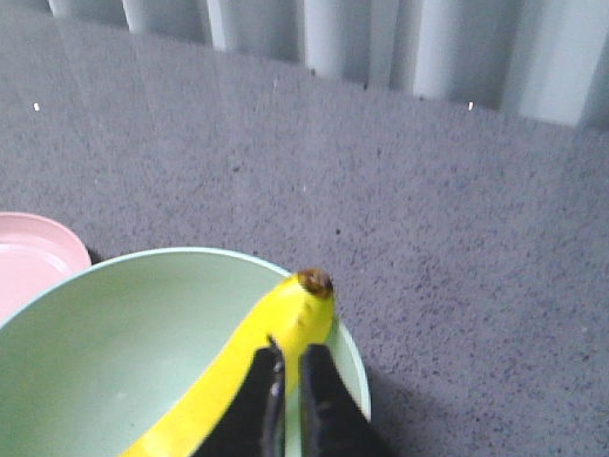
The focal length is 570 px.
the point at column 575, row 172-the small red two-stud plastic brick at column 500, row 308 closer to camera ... not found
the point at column 492, row 182/the point at column 593, row 375 closer to camera ... the point at column 593, row 375
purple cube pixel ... not in frame
banana pixel ... column 211, row 394
the point at column 247, row 380 z-depth ... 96 millimetres
